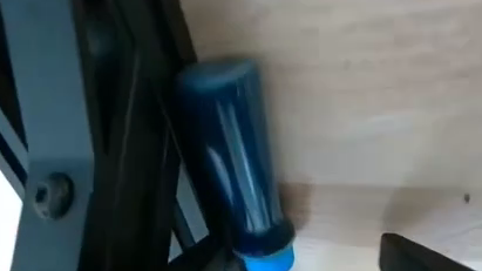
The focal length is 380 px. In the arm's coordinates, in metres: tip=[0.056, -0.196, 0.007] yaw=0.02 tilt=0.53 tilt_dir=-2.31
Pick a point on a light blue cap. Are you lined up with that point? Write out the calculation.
Light blue cap: pixel (270, 263)
Going straight down, the gripper lands at: (322, 192)
Gap right in the image: about -0.009 m
Gap up in the image: about -0.012 m
Image right, in the arm's axes = (cos(yaw), sin(yaw)) = (cos(0.02), sin(0.02)) = (1.000, 0.020)
Image up, in the arm's axes = (-sin(yaw), cos(yaw)) = (-0.020, 1.000)
Move = gap right * image right + gap up * image up = -0.009 * (1.000, 0.020) + (-0.012) * (-0.020, 1.000) = (-0.009, -0.012) m
Goal = tip + move = (0.056, -0.196) + (-0.009, -0.012) = (0.047, -0.208) m
Distance to move = sqrt((-0.009)^2 + (-0.012)^2) = 0.015 m
Lined up (within 0.02 m)? 0.015 < 0.02, so yes
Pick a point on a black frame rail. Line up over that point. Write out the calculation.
Black frame rail: pixel (51, 106)
Going straight down, the gripper lands at: (322, 192)
Gap right in the image: about -0.045 m
Gap up in the image: about 0.050 m
Image right, in the arm's axes = (cos(yaw), sin(yaw)) = (cos(0.02), sin(0.02)) = (1.000, 0.020)
Image up, in the arm's axes = (-sin(yaw), cos(yaw)) = (-0.020, 1.000)
Move = gap right * image right + gap up * image up = -0.045 * (1.000, 0.020) + 0.050 * (-0.020, 1.000) = (-0.046, 0.049) m
Goal = tip + move = (0.056, -0.196) + (-0.046, 0.049) = (0.010, -0.147) m
Distance to move = sqrt((-0.046)^2 + 0.049^2) = 0.067 m
Lined up to begin with (within 0.02 m)? 0.067 >= 0.02, so no
